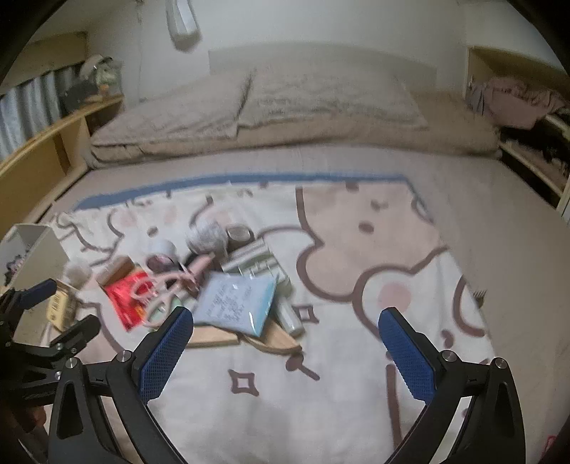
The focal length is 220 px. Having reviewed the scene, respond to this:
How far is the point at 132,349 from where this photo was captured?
184 millimetres

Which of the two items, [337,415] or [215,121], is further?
[215,121]

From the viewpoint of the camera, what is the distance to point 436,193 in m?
0.41

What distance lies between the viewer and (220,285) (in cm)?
23.3

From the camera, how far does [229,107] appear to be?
617 millimetres

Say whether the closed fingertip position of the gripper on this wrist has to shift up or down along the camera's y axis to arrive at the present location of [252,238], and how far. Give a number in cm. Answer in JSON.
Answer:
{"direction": "up", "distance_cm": 4.6}

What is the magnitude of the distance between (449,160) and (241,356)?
0.82 metres

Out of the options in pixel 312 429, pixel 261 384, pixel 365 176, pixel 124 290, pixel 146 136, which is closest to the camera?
pixel 312 429

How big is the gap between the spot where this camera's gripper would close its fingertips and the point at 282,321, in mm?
87

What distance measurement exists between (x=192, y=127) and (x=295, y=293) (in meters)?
0.67

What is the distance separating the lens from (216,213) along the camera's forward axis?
1.131 feet

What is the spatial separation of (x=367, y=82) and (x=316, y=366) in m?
0.87

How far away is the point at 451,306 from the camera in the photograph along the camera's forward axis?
197 mm

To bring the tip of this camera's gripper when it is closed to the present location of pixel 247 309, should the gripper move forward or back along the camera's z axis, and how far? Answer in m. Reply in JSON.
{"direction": "forward", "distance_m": 0.076}

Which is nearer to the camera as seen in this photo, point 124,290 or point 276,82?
point 124,290

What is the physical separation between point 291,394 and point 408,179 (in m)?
0.49

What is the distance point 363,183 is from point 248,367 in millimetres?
327

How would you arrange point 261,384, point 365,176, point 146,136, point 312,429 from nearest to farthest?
1. point 312,429
2. point 261,384
3. point 365,176
4. point 146,136

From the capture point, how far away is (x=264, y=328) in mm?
200

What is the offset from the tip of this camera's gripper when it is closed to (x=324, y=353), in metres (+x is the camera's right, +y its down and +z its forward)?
(0.034, 0.065, 0.061)

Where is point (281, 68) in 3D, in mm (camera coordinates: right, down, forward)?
(-20, -679, 642)

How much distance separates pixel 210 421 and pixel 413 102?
101.5 centimetres

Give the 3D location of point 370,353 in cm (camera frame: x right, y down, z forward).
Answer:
(8.0, 10.3, 18.3)

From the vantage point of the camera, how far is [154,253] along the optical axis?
248 millimetres

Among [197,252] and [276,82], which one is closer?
[197,252]

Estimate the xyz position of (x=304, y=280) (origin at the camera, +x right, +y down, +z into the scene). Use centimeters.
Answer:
(1.9, 4.0, 25.0)

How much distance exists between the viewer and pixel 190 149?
0.63 meters
